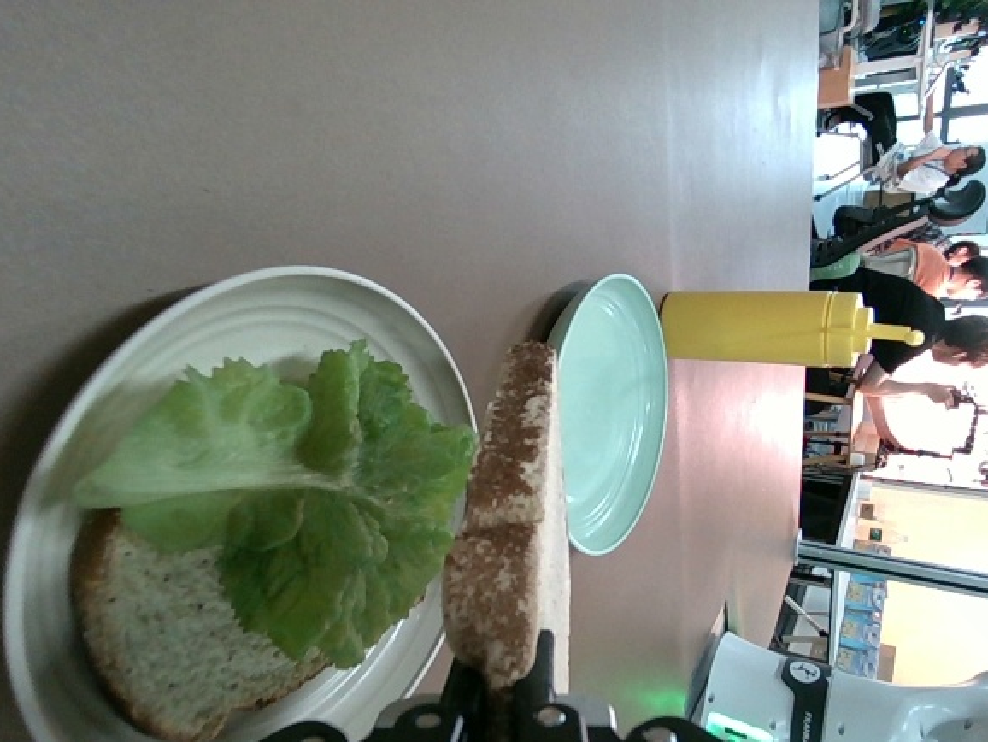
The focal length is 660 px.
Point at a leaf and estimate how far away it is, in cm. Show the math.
Position in the image: (323, 496)
Edge pixels: (172, 385), (432, 580)
Span in pixels = sqrt((432 - 172)**2 + (580 - 385)**2) = 325 px
True span ~ 10.5 cm
Depth = focal length * true span / span in pixels = 660 * 10.5 / 325 = 21.3 cm
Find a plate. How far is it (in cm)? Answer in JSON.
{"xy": [99, 378], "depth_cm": 18.7}
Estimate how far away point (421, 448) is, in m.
0.234
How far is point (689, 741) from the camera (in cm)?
10.8
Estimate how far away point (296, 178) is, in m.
0.260
